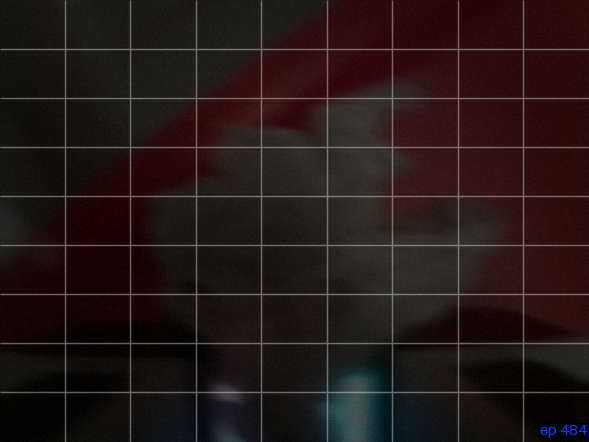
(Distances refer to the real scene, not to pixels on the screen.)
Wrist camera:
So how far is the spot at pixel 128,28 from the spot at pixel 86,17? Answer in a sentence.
A straight line from the spot at pixel 128,28 to the spot at pixel 86,17 would be 1.2 centimetres long.
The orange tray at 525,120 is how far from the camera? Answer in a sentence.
The distance from the camera to the orange tray at 525,120 is 6.7 centimetres.
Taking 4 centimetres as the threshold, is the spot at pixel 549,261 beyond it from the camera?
yes
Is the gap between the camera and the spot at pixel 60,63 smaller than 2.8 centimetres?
no
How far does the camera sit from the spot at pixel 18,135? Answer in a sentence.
The z-distance from the camera to the spot at pixel 18,135 is 7.0 centimetres.
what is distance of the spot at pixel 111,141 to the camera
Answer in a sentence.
The spot at pixel 111,141 lies at roughly 6.9 centimetres from the camera.
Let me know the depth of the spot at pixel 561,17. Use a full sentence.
The distance between the camera and the spot at pixel 561,17 comes out to 6.6 centimetres.
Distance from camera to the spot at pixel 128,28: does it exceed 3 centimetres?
yes
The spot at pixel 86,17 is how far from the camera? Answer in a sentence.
From the lens, the spot at pixel 86,17 is about 7.0 centimetres away.
